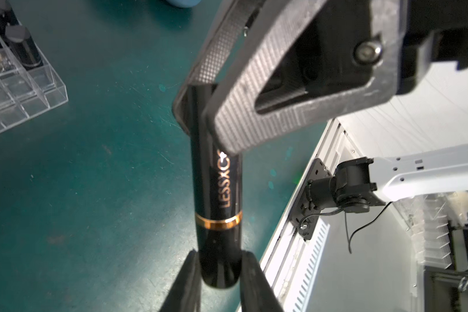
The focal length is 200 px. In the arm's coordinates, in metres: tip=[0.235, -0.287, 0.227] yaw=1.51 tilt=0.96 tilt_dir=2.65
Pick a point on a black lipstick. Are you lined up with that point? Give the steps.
Black lipstick: at (218, 191)
Spot straight below the gripper: (221, 262)
Gap right in the picture ≈ -0.016 m
Gap up in the picture ≈ 0.028 m
Picture right, in the arm's axes = (cos(yaw), sin(yaw)) = (cos(1.51), sin(1.51)) = (0.061, 0.998)
Picture up, in the arm's axes = (-sin(yaw), cos(yaw)) = (-0.998, 0.061)
Move = gap right × picture right + gap up × picture up = -0.016 × (0.061, 0.998) + 0.028 × (-0.998, 0.061) = (-0.029, -0.014) m
New position = tip + move = (0.235, -0.287) + (-0.029, -0.014) = (0.206, -0.301) m
Length of the move = √((-0.029)² + (-0.014)²) = 0.032 m
Lined up (within 0.02 m)? 0.032 ≥ 0.02, so no
